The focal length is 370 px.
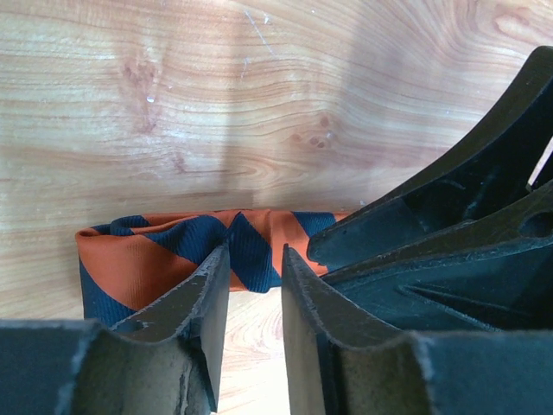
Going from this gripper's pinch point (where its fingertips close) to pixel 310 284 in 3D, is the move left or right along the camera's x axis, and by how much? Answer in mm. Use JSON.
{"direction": "right", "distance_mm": 18}

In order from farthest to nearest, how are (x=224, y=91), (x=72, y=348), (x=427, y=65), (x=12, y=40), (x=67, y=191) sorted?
1. (x=427, y=65)
2. (x=224, y=91)
3. (x=67, y=191)
4. (x=12, y=40)
5. (x=72, y=348)

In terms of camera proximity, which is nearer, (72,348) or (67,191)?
(72,348)

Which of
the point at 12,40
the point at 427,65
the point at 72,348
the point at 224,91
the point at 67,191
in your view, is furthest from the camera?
the point at 427,65

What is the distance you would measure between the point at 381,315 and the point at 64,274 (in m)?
0.117

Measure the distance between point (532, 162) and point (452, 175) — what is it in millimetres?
29

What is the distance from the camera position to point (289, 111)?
17.4cm

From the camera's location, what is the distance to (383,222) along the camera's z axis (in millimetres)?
159

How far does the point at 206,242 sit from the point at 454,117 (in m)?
0.198

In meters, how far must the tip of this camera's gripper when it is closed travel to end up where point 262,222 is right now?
0.025

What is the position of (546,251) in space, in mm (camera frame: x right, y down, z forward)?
(80, 13, 114)

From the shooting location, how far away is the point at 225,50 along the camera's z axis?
5.81 inches

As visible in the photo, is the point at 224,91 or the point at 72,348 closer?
the point at 72,348

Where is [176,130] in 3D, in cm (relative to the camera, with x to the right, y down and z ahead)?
(-3.9, -3.0, 14.4)

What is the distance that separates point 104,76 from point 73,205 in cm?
4.6

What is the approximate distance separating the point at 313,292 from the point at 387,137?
0.487 ft

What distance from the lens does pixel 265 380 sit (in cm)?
21.7

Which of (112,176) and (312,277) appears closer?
(312,277)

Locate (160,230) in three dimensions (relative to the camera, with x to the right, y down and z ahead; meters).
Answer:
(-0.043, 0.009, 0.137)

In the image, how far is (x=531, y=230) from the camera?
106 mm

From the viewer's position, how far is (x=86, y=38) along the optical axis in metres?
0.118

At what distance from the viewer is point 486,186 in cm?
14.8

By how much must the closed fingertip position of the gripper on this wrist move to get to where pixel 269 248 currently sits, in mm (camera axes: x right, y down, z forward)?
(5, 0, 20)

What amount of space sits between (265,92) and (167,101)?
0.045 metres

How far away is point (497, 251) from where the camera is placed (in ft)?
0.355

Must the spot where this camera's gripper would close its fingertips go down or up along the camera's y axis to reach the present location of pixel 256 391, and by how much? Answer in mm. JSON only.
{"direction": "down", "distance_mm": 87}

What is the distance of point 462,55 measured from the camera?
0.242 metres
